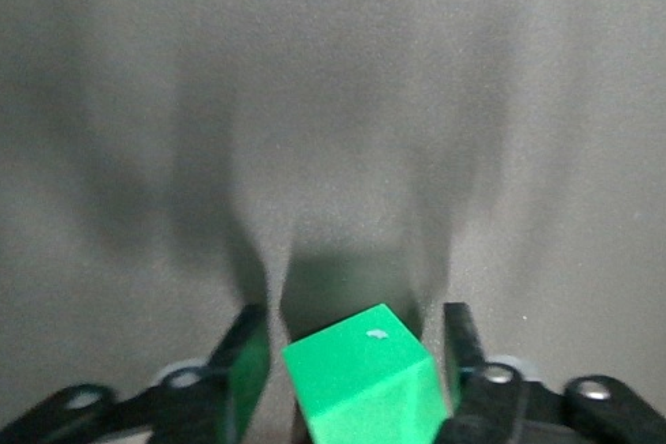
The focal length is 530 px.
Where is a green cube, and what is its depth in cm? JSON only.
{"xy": [365, 380], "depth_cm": 13.2}
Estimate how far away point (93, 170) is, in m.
0.15
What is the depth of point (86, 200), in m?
0.15
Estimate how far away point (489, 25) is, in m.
0.15
